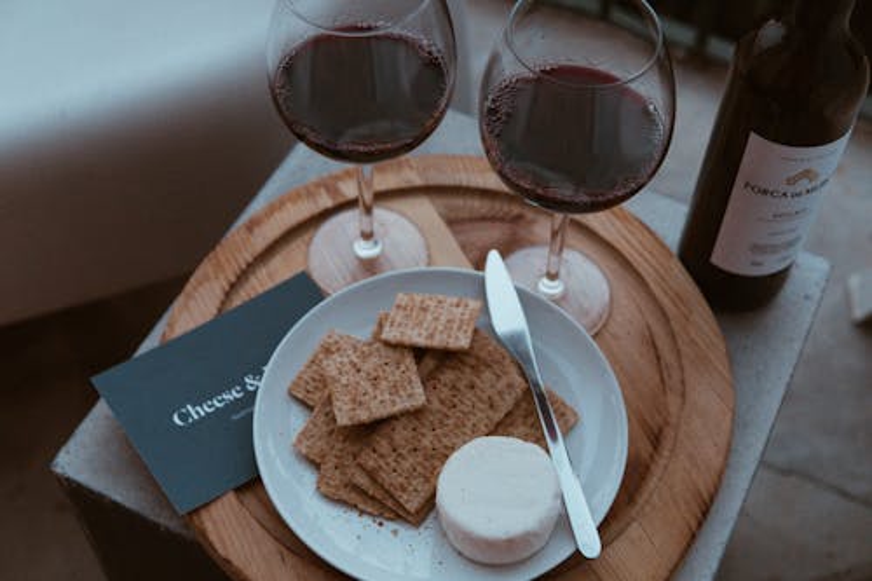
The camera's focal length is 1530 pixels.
**How much distance separates the camera from the red wine in glass located at [572, 138]? Give it in inches. Roughly is fine.**
29 inches

**Need depth of the cracker located at [443, 421] from the camera. Give it in inches. Roughly is fine.**
31 inches

**camera to the bottle label located at [773, 205] distance pls
Give it in inches. Roughly is fine.**
32 inches

**Depth reading at the dark gray card located at [204, 395]? Give it in inches. Roughly is fine.**
32 inches

**Let me know the depth of the butter knife located at [531, 369]. Give it in inches. Roughly is fine.**
32 inches

**Compared with the spot at [606, 180], is the spot at [597, 287] closer to the camera? Write 1 for yes and 0 for no.**
0

